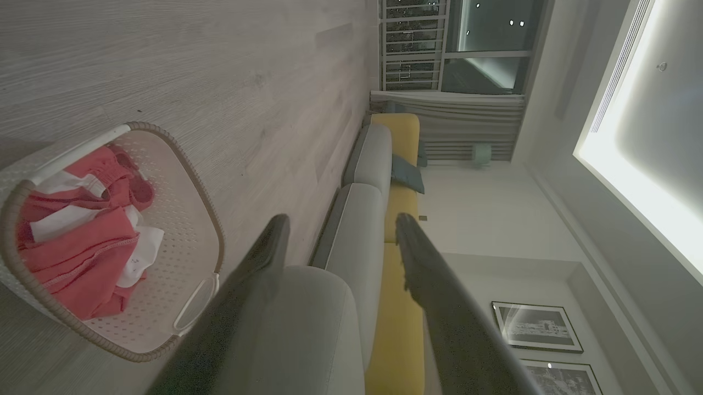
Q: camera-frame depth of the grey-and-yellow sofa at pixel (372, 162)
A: 231.6 centimetres.
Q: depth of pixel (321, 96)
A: 160.8 centimetres.
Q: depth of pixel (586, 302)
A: 241.4 centimetres.
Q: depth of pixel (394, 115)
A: 329.3 centimetres.
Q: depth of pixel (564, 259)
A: 260.8 centimetres.
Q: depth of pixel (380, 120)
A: 327.4 centimetres.
